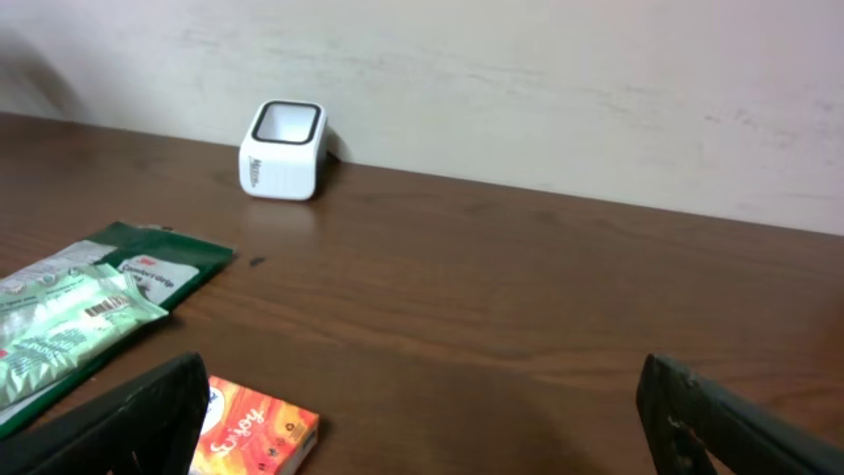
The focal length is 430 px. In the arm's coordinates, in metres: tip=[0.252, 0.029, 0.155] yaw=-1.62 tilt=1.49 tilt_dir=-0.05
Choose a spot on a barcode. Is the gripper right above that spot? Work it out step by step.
Barcode: pixel (115, 302)
Spot straight below the gripper: below the picture
Offset right in the picture: about -0.203 m
Offset up in the picture: about 0.164 m
Picture right, in the arm's axes = (cos(yaw), sin(yaw)) = (cos(-1.62), sin(-1.62)) = (-0.049, -0.999)
Picture up, in the arm's axes = (-sin(yaw), cos(yaw)) = (0.999, -0.049)
Move = offset right * picture right + offset up * picture up = -0.203 * (-0.049, -0.999) + 0.164 * (0.999, -0.049) = (0.174, 0.195) m
Target = tip + move = (0.252, 0.029) + (0.174, 0.195) = (0.426, 0.224) m
Length of the move = sqrt(0.174^2 + 0.195^2) = 0.261 m
Lined up (within 0.02 m)? 0.261 >= 0.02, so no
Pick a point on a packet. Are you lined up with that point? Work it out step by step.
Packet: pixel (83, 305)
Spot straight below the gripper: below the picture
Offset right in the picture: about -0.219 m
Offset up in the picture: about 0.155 m
Picture right, in the arm's axes = (cos(yaw), sin(yaw)) = (cos(-1.62), sin(-1.62)) = (-0.049, -0.999)
Picture up, in the arm's axes = (-sin(yaw), cos(yaw)) = (0.999, -0.049)
Move = offset right * picture right + offset up * picture up = -0.219 * (-0.049, -0.999) + 0.155 * (0.999, -0.049) = (0.166, 0.211) m
Target = tip + move = (0.252, 0.029) + (0.166, 0.211) = (0.418, 0.240) m
Length of the move = sqrt(0.166^2 + 0.211^2) = 0.268 m
Lined up (within 0.02 m)? 0.268 >= 0.02, so no
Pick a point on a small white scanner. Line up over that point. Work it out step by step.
Small white scanner: pixel (282, 147)
Spot straight below the gripper: below the picture
Offset right in the picture: about -0.152 m
Offset up in the picture: about 0.402 m
Picture right, in the arm's axes = (cos(yaw), sin(yaw)) = (cos(-1.62), sin(-1.62)) = (-0.049, -0.999)
Picture up, in the arm's axes = (-sin(yaw), cos(yaw)) = (0.999, -0.049)
Move = offset right * picture right + offset up * picture up = -0.152 * (-0.049, -0.999) + 0.402 * (0.999, -0.049) = (0.409, 0.132) m
Target = tip + move = (0.252, 0.029) + (0.409, 0.132) = (0.661, 0.161) m
Length of the move = sqrt(0.409^2 + 0.132^2) = 0.430 m
Lined up already (within 0.02 m)? 0.430 >= 0.02, so no
